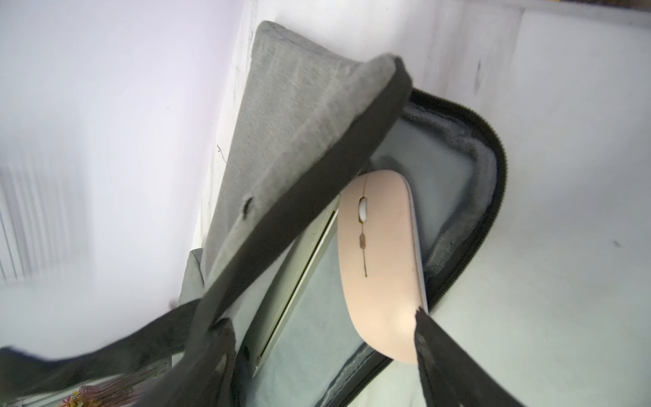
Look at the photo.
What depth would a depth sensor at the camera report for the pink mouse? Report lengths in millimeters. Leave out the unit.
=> 135
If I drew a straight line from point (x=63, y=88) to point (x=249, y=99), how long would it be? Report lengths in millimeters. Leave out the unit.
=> 345
